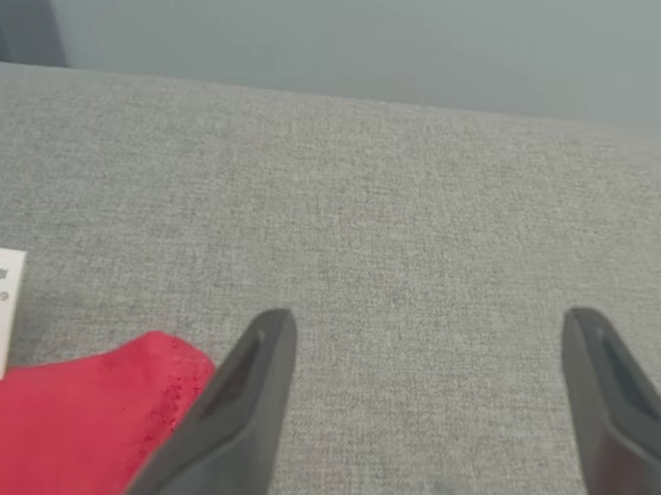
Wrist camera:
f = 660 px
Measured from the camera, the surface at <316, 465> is 0.164 m away.
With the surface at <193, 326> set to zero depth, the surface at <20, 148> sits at 0.042 m.
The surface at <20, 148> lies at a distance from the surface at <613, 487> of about 0.217 m.
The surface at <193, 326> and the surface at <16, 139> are 0.101 m apart.
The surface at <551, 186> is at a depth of 0.242 m.
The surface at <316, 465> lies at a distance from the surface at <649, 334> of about 0.115 m.
